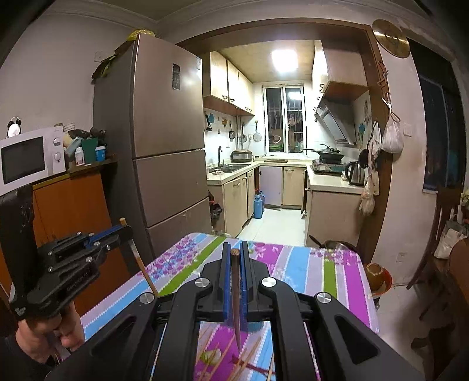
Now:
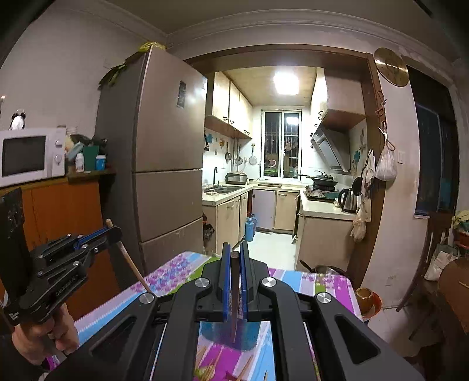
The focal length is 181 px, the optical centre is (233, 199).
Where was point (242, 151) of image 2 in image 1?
[246, 129]
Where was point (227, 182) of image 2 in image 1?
[233, 160]
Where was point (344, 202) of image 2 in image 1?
[352, 175]
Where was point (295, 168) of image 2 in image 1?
[300, 142]
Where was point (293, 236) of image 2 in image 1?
[302, 212]
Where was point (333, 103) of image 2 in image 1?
[334, 75]
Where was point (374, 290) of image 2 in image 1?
[385, 266]
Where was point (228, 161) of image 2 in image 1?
[232, 140]
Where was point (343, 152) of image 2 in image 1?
[348, 125]
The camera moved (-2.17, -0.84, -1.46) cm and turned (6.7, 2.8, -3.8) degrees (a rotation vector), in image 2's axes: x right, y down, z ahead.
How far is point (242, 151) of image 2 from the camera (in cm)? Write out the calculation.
Match in image 1: (246, 129)
Lens distortion: small
With the camera's turn undone = (246, 129) rotated by (-6.7, -2.8, 3.8) degrees = (241, 153)
Parallax in y = 153 − 151 = 2 px, too small to triangulate
Depth ≈ 339.4 cm
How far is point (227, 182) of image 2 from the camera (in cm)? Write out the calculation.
Match in image 1: (233, 160)
Lens distortion: small
With the camera's turn undone = (233, 160) rotated by (-6.7, -2.8, 3.8) degrees = (226, 181)
Parallax in x = 226 − 227 = -1 px, too small to triangulate
Depth ≈ 318.2 cm
